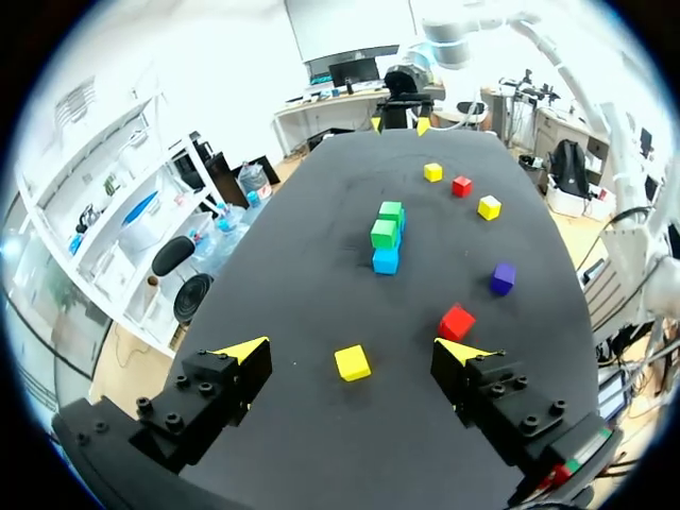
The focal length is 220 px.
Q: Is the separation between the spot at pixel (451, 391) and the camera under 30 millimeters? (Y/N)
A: N
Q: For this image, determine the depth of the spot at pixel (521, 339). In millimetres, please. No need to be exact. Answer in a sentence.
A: The camera is separated from the spot at pixel (521, 339) by 209 millimeters.
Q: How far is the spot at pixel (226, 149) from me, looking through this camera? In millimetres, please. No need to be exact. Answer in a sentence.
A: The spot at pixel (226, 149) has a depth from the camera of 1944 millimeters.
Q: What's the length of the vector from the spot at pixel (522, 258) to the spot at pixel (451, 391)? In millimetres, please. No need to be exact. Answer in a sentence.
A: Going straight from the spot at pixel (522, 258) to the spot at pixel (451, 391) covers 319 millimeters.
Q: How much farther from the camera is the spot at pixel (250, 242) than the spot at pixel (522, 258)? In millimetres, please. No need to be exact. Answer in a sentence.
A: The depth gap between the spot at pixel (522, 258) and the farther spot at pixel (250, 242) is 169 millimeters.
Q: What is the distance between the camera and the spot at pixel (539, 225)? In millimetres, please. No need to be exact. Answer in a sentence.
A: The scene depth at the spot at pixel (539, 225) is 316 millimeters.
